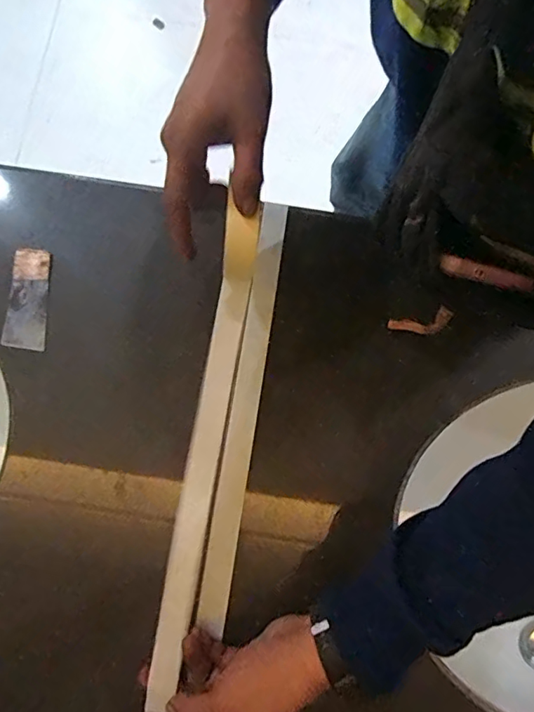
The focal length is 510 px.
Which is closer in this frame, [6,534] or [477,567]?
[477,567]

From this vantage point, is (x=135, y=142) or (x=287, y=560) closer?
(x=287, y=560)

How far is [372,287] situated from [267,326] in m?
0.106

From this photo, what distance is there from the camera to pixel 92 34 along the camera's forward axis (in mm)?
1514

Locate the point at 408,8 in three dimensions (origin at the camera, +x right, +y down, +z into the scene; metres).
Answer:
(0.088, -0.215, 0.314)

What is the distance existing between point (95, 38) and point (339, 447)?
1.589m

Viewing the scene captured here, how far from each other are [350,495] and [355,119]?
4.364 feet

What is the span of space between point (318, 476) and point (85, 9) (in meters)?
1.681

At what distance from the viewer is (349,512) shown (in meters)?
0.453

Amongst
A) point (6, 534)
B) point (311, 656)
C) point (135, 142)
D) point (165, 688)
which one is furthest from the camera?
point (135, 142)

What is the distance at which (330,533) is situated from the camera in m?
0.448

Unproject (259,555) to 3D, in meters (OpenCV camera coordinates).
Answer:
(-0.006, 0.176, 0.448)

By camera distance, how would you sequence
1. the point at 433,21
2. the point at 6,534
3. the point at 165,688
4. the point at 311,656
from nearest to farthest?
the point at 433,21 < the point at 311,656 < the point at 165,688 < the point at 6,534

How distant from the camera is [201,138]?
353 millimetres

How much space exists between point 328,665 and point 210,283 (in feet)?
1.080

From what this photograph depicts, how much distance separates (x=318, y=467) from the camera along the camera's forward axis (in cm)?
46.5

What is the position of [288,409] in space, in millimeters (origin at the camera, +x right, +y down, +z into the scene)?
(20, 50, 475)

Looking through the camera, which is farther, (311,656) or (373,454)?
(373,454)

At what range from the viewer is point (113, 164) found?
1.537m

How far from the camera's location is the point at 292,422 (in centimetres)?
47.4

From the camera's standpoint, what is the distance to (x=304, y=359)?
1.579ft

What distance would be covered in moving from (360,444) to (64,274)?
0.334m

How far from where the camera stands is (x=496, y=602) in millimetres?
313
